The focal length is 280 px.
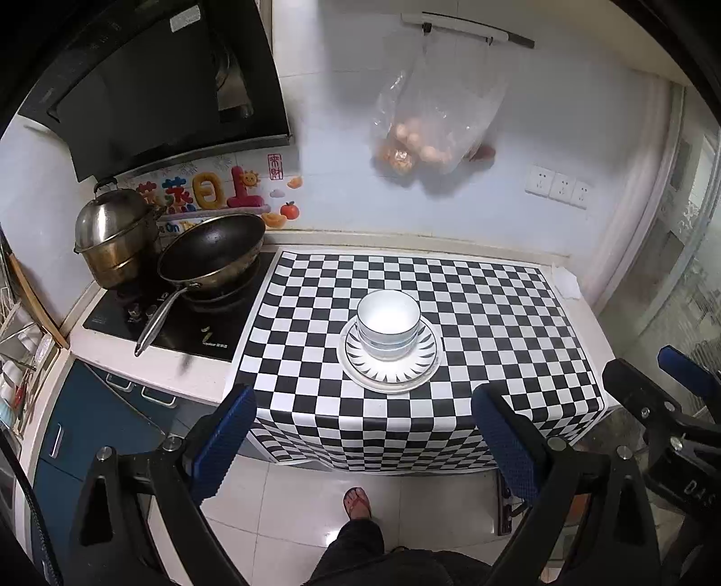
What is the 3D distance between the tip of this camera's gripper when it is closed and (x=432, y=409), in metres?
0.401

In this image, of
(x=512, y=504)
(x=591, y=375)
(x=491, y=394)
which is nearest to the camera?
(x=491, y=394)

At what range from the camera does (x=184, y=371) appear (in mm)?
510

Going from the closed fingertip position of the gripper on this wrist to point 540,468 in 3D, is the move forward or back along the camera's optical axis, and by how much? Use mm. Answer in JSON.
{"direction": "back", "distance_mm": 72}

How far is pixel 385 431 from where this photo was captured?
0.467 m

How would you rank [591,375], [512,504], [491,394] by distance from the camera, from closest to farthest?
[491,394] → [591,375] → [512,504]

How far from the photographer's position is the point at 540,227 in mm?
739

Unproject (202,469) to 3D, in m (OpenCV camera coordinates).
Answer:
(-0.051, 0.052, 0.065)

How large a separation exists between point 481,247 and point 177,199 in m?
1.033

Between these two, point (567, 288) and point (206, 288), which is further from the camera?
point (567, 288)

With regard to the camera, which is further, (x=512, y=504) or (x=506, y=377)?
(x=512, y=504)

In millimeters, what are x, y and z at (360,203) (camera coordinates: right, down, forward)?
(-4, -293, 758)

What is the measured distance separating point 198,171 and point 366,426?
845mm

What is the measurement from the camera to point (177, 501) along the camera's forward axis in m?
0.045

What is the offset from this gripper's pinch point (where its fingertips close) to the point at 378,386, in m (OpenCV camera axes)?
(0.030, 0.106, 0.331)

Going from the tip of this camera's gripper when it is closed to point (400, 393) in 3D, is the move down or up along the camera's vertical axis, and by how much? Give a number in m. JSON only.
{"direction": "down", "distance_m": 0.133}

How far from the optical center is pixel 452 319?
0.636m

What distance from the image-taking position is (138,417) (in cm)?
82.3

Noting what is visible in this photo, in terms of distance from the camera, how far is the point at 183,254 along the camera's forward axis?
2.133 ft

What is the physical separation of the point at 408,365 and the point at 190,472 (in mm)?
478

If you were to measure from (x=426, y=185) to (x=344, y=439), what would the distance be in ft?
2.174

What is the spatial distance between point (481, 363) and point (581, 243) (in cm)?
66.9

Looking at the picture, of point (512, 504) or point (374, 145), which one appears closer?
point (374, 145)

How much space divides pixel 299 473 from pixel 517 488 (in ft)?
3.949

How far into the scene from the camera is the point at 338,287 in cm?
71.0

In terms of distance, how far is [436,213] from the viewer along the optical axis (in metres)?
0.760

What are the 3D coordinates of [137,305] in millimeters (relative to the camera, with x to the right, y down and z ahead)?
(-629, 2, 584)
